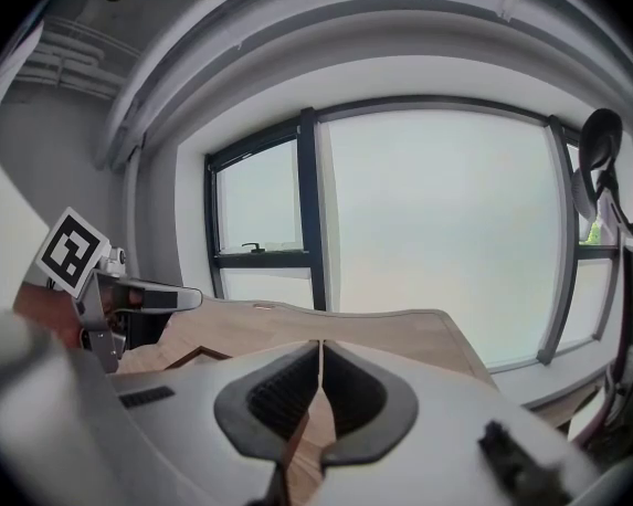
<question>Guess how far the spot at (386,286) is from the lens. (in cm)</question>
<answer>Around 90.0 cm.</answer>
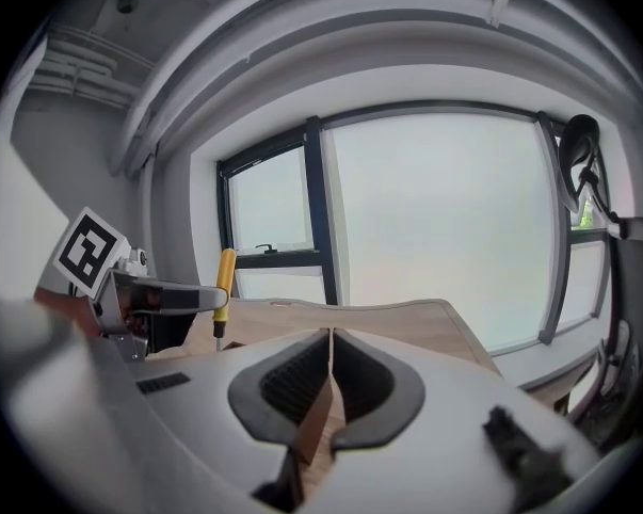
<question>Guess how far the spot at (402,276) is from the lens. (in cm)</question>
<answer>Around 91.2 cm.</answer>
